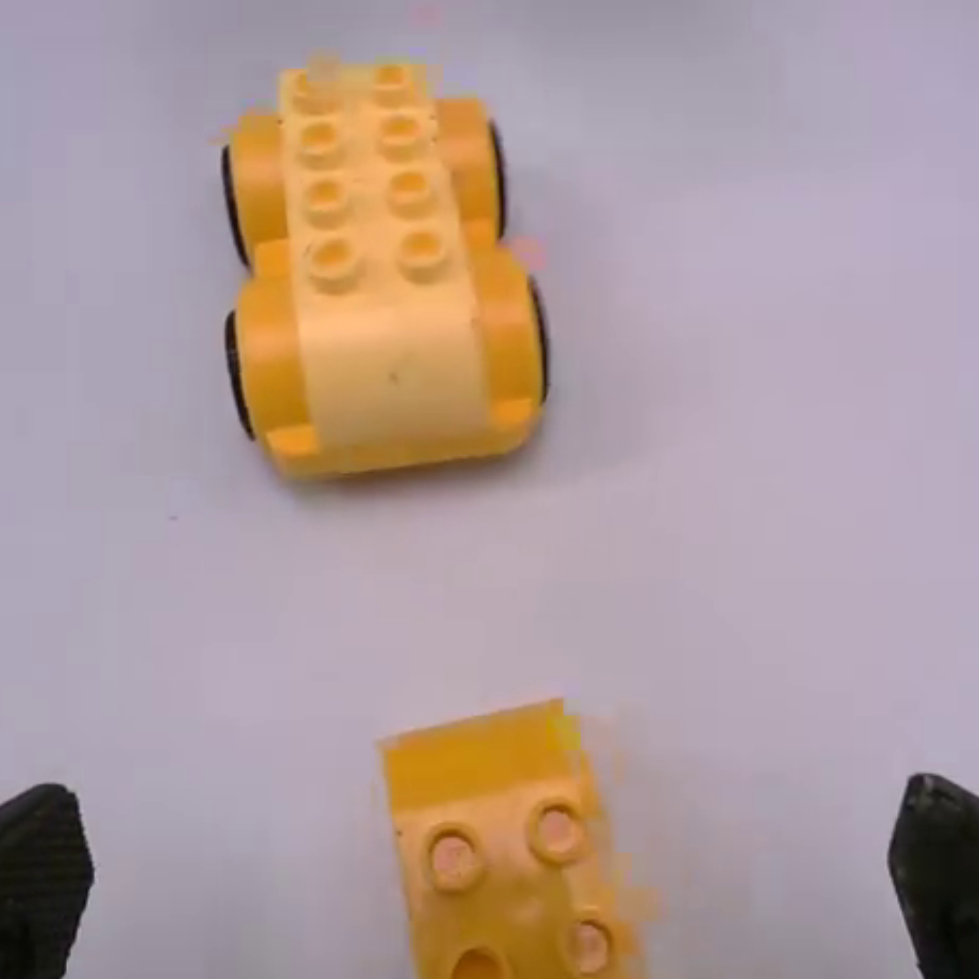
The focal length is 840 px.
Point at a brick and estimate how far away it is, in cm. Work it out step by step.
Pixel: (517, 862)
Endpoints: (406, 896), (612, 860)
Span in pixels = sqrt((612 - 406)^2 + (896 - 860)^2) = 209 px
Actual span ≈ 2.9 cm
Distance = focal length * actual span / span in pixels = 840 * 2.9 / 209 = 11.7 cm
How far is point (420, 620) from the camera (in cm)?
16.0
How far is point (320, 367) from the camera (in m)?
0.14
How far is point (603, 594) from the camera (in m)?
0.16
